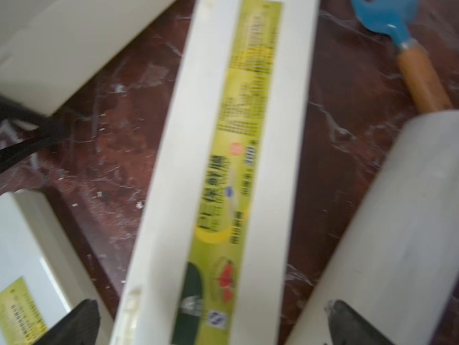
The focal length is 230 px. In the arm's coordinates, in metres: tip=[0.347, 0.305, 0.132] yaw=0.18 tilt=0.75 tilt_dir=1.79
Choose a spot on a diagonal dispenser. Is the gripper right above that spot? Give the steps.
Diagonal dispenser: at (231, 168)
Where the gripper would land: (214, 294)
Error right in the picture: about 0.011 m
Error up in the picture: about 0.066 m
Picture right, in the arm's axes = (cos(yaw), sin(yaw)) = (cos(0.18), sin(0.18)) = (0.984, 0.179)
Picture up, in the arm's axes = (-sin(yaw), cos(yaw)) = (-0.179, 0.984)
Move = error right * picture right + error up * picture up = 0.011 * (0.984, 0.179) + 0.066 * (-0.179, 0.984) = (-0.001, 0.067) m
Goal = tip + move = (0.347, 0.305) + (-0.001, 0.067) = (0.346, 0.372) m
Distance to move = sqrt((-0.001)^2 + 0.067^2) = 0.067 m
Lined up (within 0.02 m)? 0.067 >= 0.02, so no
